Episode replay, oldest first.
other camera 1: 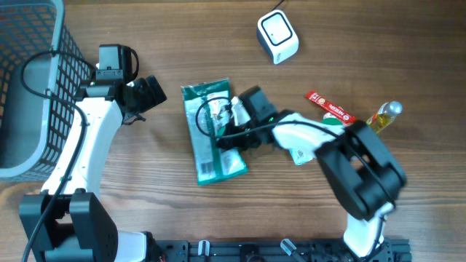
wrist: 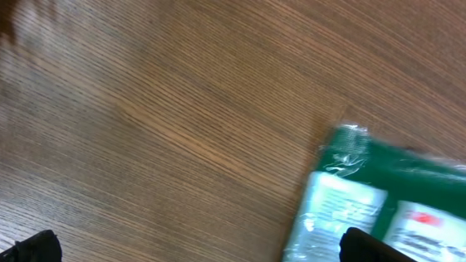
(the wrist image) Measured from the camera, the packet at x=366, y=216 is 9.1in away.
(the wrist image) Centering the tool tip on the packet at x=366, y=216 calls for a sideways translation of 5.6in right.
